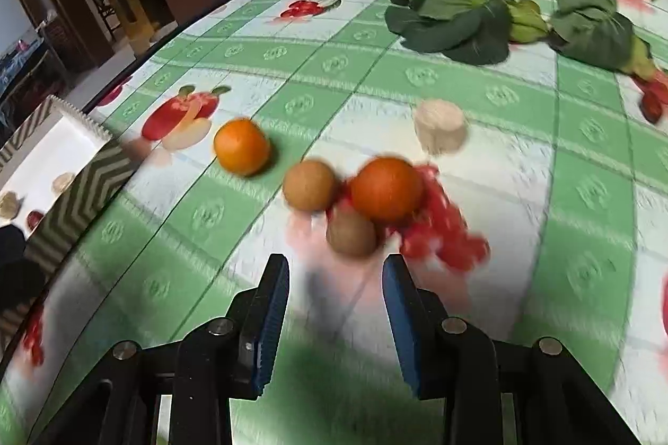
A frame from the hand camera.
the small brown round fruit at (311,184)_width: 26 millimeters.
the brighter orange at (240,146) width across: 34 millimeters.
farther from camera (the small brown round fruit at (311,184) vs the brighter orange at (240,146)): The brighter orange.
